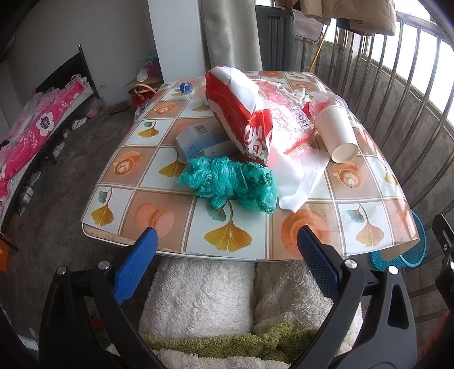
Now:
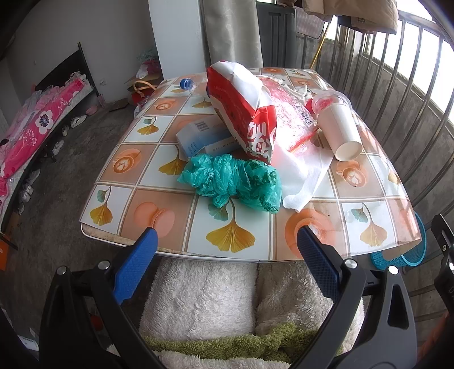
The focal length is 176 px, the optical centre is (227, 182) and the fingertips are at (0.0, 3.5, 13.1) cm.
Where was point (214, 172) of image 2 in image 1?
[212, 174]
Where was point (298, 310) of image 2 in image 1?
[295, 310]
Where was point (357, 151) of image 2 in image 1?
[353, 153]
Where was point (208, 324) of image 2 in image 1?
[206, 322]
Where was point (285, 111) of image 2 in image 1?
[282, 115]
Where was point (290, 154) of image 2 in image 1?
[286, 156]
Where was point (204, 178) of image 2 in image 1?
[202, 179]
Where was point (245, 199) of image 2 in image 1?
[242, 200]
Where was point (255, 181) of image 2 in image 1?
[251, 182]
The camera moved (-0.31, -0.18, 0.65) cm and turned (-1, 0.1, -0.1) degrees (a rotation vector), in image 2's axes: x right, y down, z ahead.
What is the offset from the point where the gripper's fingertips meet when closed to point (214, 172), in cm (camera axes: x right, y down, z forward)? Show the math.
Match in image 1: (212, 174)
Lens distortion: small
With the camera's turn undone = (212, 174) rotated by (1, -0.1, 0.1) degrees = (212, 171)
Disparity in x = 212 − 214 = -2 px, too small to triangulate
Estimated depth ≈ 18.4 cm
Right of the camera = (x − centre x) × depth ÷ focal length = (214 − 227) × 18.4 ÷ 176 = -1.4 cm
Down from the camera = (y − centre y) × depth ÷ focal length = (172 − 182) × 18.4 ÷ 176 = -1.0 cm
From the fingertips = (right, down, depth) − fingertips = (-1.4, -1.0, 18.4) − (0.0, 3.5, 13.1) = (-1.4, -4.5, 5.3) cm
Between the fingers? no
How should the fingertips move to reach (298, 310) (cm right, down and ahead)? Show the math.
Match in image 1: (295, 310)
Lens distortion: too large to triangulate
Estimated depth ≈ 15.8 cm
Right of the camera ≈ 8.5 cm
Down from the camera ≈ 15.5 cm
From the fingertips = (right, down, depth) − fingertips = (8.5, 15.5, 15.8) − (0.0, 3.5, 13.1) = (8.5, 12.0, 2.7) cm
Between the fingers? no
